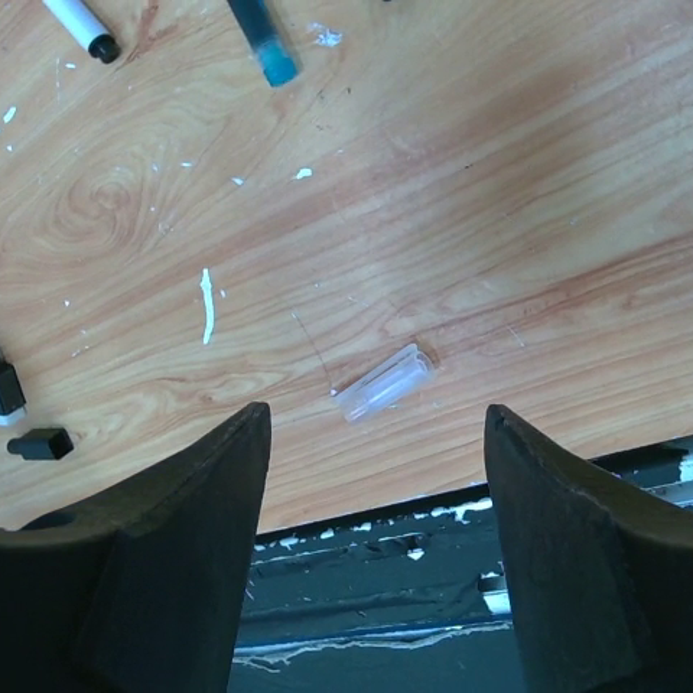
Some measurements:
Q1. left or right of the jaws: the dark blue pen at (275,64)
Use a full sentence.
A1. From the hand's current position, the dark blue pen at (275,64) is to the left.

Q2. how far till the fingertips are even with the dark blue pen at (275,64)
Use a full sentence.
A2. Measured along the approach axis, the fingertips are short of the dark blue pen at (275,64) by 9.8 cm.

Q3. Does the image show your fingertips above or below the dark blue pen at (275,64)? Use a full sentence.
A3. In the image, the fingertips are below the dark blue pen at (275,64).

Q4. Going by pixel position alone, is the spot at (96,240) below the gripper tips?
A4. No.

